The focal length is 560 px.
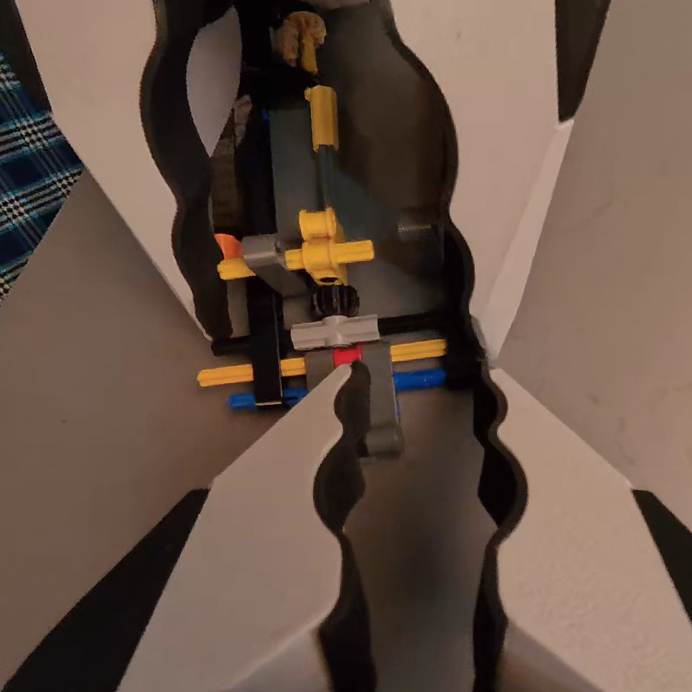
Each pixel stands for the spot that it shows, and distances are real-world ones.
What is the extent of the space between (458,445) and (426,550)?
0.031 metres

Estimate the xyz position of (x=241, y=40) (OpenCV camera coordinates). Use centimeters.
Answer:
(-2.6, -8.0, 17.4)

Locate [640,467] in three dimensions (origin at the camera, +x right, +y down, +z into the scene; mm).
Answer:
(78, 33, 134)

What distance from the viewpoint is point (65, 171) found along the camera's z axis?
25.0 cm

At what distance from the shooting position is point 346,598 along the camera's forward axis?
7.0cm

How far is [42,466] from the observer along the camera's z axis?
0.188 m

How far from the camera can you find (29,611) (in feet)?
0.586

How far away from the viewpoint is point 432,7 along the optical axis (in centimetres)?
9.5

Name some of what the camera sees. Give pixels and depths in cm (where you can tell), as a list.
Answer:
- assembly (324, 255): 14.6 cm
- red bush (346, 356)

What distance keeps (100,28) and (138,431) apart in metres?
0.109

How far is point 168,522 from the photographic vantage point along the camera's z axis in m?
0.087

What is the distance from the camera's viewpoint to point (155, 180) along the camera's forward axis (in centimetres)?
12.5

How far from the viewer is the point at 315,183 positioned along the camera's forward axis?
174 millimetres
